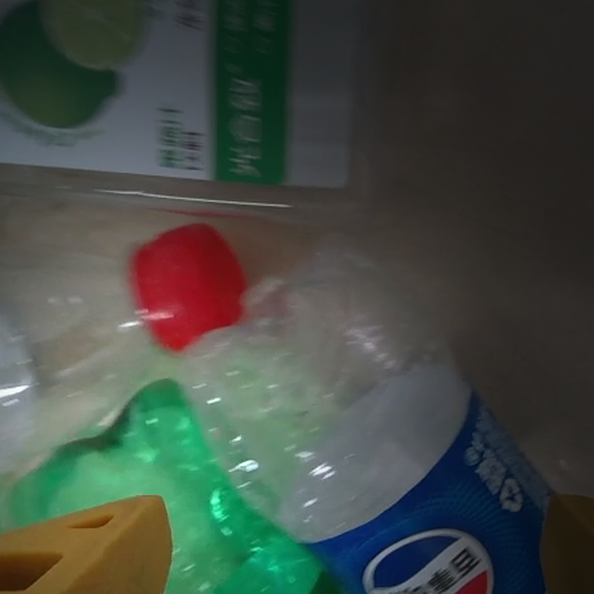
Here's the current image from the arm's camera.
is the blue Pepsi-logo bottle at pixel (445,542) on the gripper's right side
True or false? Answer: True
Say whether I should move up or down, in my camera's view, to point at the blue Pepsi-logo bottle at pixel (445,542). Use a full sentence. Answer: For the jaws to point directly at the blue Pepsi-logo bottle at pixel (445,542), the camera frame direction is down.
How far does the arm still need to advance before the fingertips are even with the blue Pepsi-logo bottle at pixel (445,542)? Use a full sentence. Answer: Ignoring sideways offset, the blue Pepsi-logo bottle at pixel (445,542) is ahead of the fingertips along the gripper's axis by 0.009 metres.
